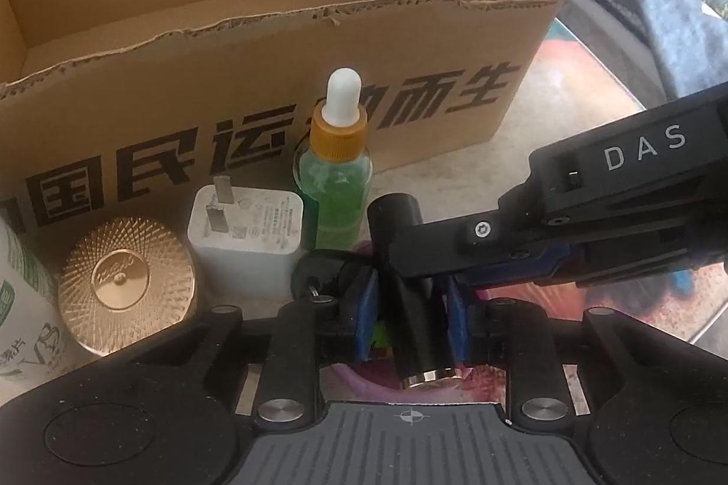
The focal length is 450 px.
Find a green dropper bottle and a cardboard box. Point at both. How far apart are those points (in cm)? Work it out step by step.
Green dropper bottle: pixel (331, 167), depth ≈ 15.7 cm
Cardboard box: pixel (103, 68), depth ≈ 10.4 cm
Offset in the image plane ≈ 6.7 cm
Depth offset = 15.7 - 10.4 = 5.3 cm
Total distance = √(offset in the image plane² + depth offset²) = √(6.7² + 5.3²) = 8.5 cm
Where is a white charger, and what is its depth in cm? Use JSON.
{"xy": [245, 234], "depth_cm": 14.8}
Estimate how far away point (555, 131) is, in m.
0.29
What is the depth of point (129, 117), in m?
0.12
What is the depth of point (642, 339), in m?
0.08
